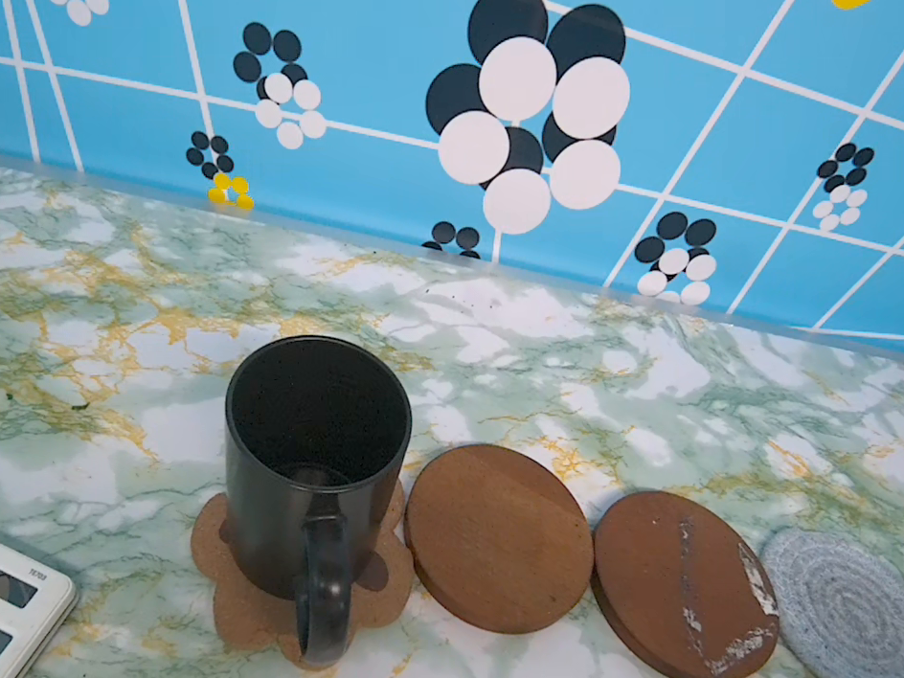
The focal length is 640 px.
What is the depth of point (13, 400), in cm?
37.3
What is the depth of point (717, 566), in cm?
37.9
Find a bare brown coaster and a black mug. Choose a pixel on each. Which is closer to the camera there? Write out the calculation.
Bare brown coaster: at (686, 598), depth ≈ 36.1 cm
Black mug: at (315, 406), depth ≈ 32.3 cm
Depths: 32.3 < 36.1
Closer to the camera: black mug
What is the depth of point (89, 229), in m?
0.473
